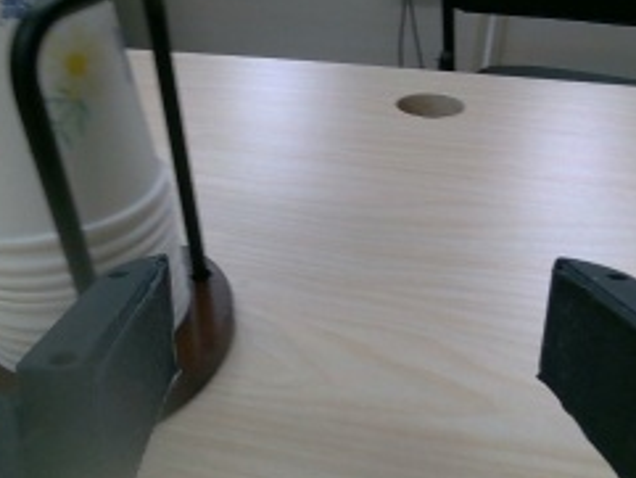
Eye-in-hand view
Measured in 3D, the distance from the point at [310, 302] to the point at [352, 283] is twenty-two millimetres.
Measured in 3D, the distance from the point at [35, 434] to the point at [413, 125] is three hundred fifty-two millimetres.
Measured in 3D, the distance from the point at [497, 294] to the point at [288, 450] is one hundred twelve millimetres.
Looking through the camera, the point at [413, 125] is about three hundred eighty-nine millimetres away.
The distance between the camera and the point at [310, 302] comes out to two hundred thirty-three millimetres.
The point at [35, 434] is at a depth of sixty-six millimetres.
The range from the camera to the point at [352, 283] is two hundred forty-five millimetres.
